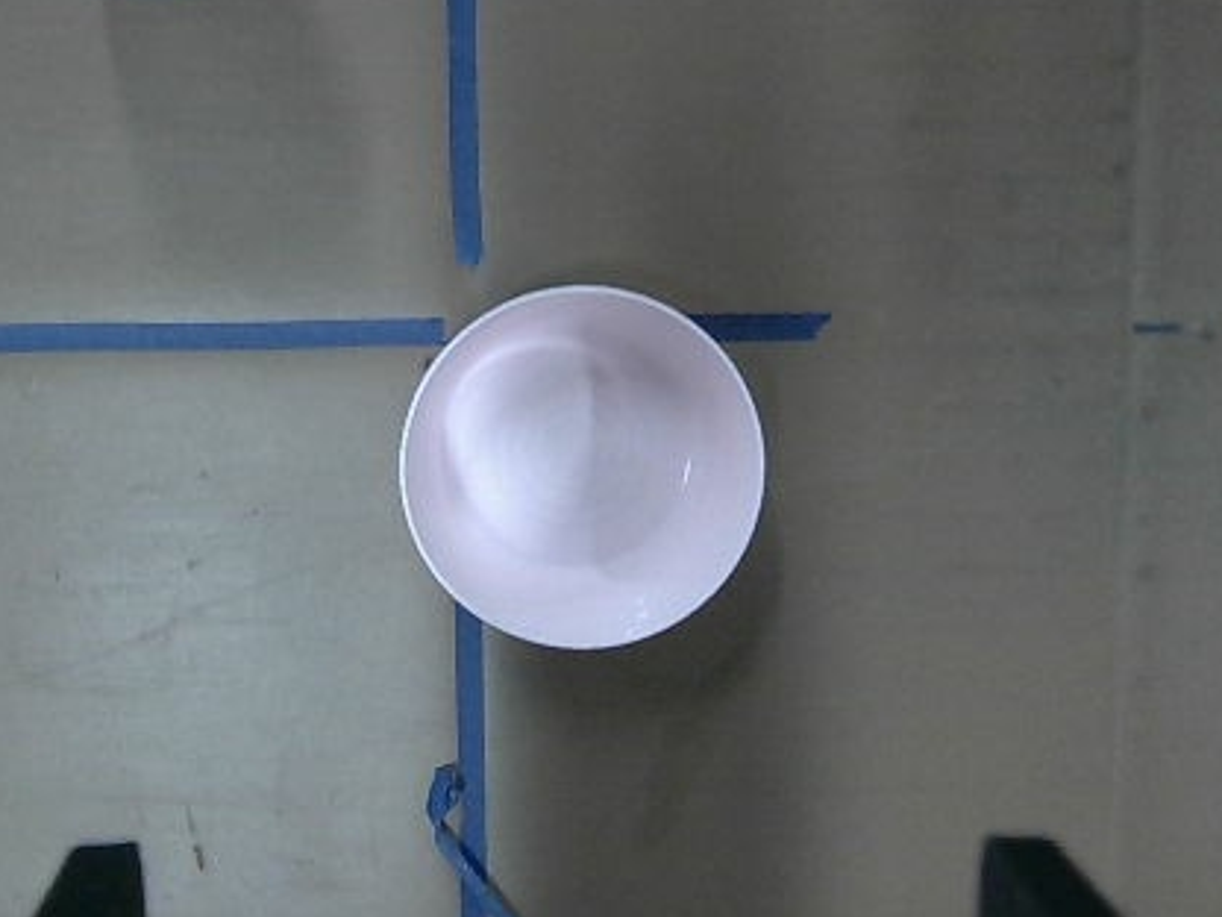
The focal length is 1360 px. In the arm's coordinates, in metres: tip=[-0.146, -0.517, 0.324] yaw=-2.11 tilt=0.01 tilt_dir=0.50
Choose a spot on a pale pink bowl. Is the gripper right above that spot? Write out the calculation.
Pale pink bowl: at (580, 468)
Going straight down, the gripper lands at: (510, 436)
Gap right in the image ≈ 0.025 m
Gap up in the image ≈ -0.012 m
Image right, in the arm's axes = (cos(yaw), sin(yaw)) = (cos(-2.11), sin(-2.11)) = (-0.513, -0.858)
Image up, in the arm's axes = (-sin(yaw), cos(yaw)) = (0.858, -0.513)
Move = gap right · image right + gap up · image up = 0.025 · (-0.513, -0.858) + (-0.012) · (0.858, -0.513) = (-0.023, -0.015) m
New position = tip + move = (-0.146, -0.517) + (-0.023, -0.015) = (-0.169, -0.532) m
Length of the move = √((-0.023)² + (-0.015)²) = 0.027 m
Lined up (within 0.02 m)? 0.027 ≥ 0.02, so no
